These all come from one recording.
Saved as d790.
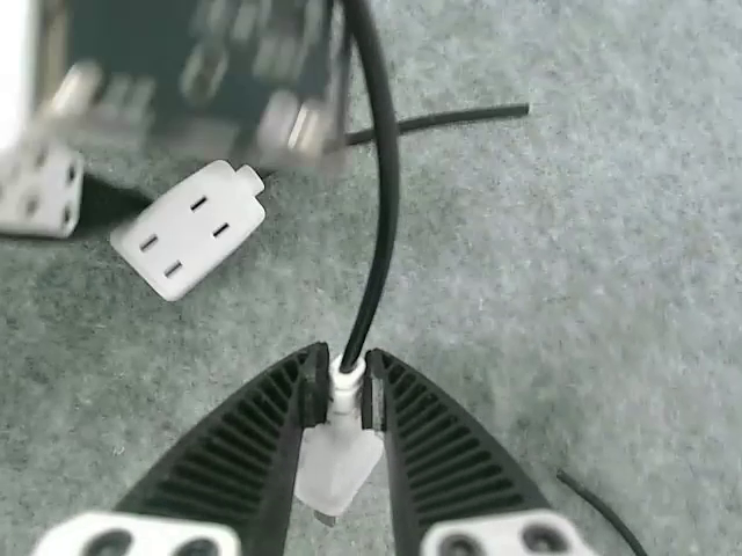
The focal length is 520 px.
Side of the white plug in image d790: left.
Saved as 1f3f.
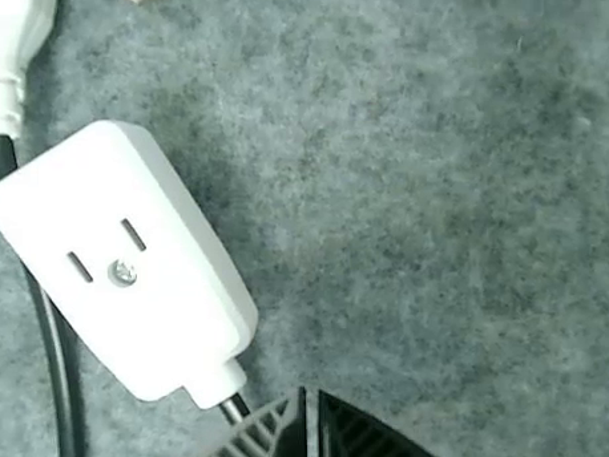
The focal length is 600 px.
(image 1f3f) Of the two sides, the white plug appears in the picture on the left.
